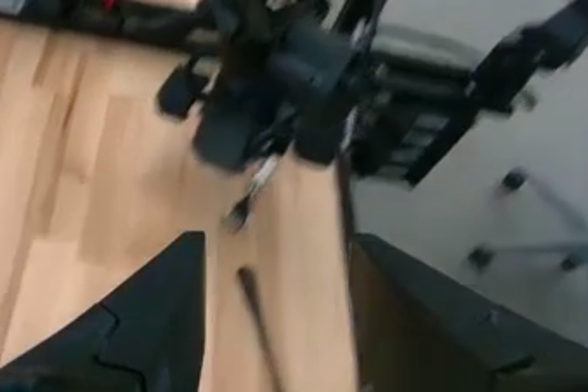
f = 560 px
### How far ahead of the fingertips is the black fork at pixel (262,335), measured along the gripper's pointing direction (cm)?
34.4

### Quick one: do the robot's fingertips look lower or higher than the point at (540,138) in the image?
lower

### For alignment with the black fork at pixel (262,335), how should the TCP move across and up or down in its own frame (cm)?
right: 2.1, then down: 28.2

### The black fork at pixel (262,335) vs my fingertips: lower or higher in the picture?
lower

